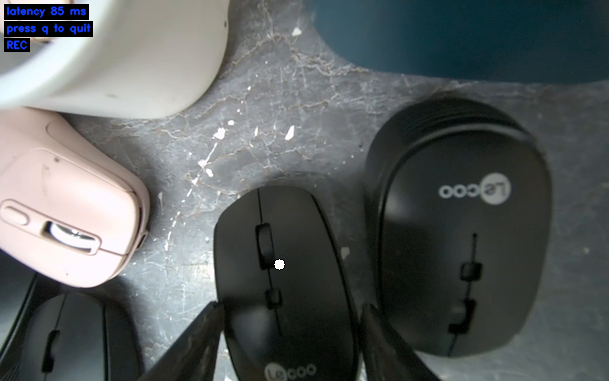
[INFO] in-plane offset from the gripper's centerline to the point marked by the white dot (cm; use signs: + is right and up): [-0.6, +2.4]
